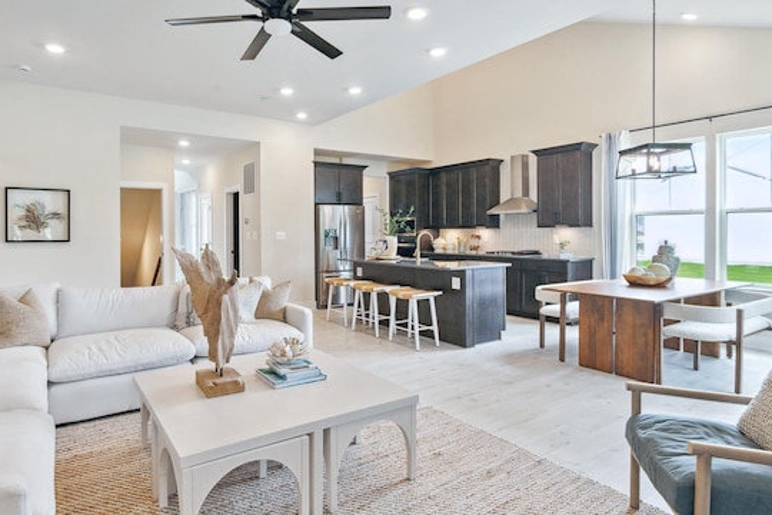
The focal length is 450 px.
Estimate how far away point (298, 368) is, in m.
2.29
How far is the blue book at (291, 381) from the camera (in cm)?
225.7
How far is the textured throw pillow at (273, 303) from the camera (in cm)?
390.8
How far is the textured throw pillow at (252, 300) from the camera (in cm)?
366.0
